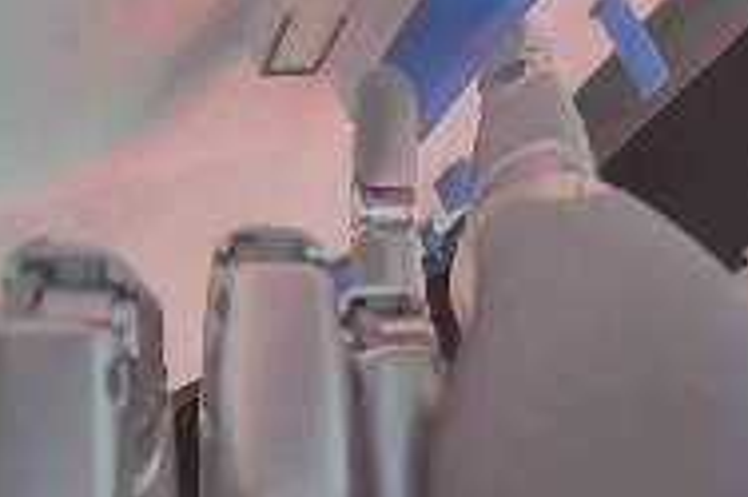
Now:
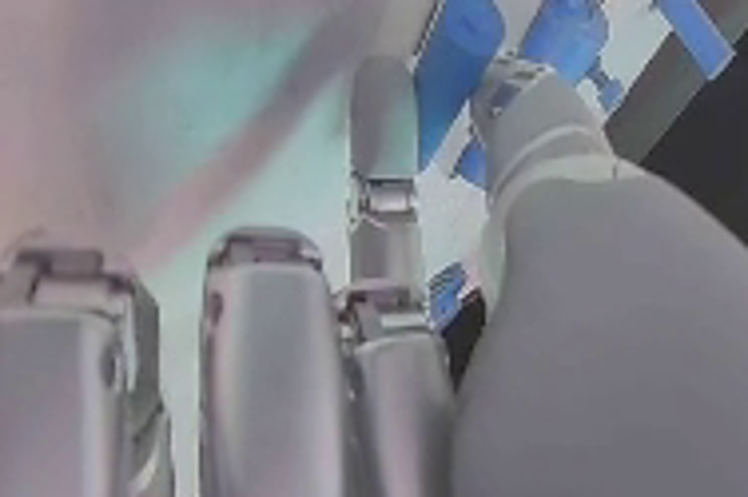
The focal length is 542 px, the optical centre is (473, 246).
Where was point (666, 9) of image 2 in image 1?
[609, 24]
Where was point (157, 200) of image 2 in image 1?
[22, 42]
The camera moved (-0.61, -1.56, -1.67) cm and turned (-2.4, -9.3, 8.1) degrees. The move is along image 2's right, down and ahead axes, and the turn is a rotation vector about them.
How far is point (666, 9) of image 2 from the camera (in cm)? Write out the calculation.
In image 1: (609, 24)
Lens distortion: too large to triangulate
Depth by eye: about 23.4 cm
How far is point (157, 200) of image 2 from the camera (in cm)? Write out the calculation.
In image 1: (22, 42)
Lens distortion: too large to triangulate
Depth by eye: about 11.0 cm
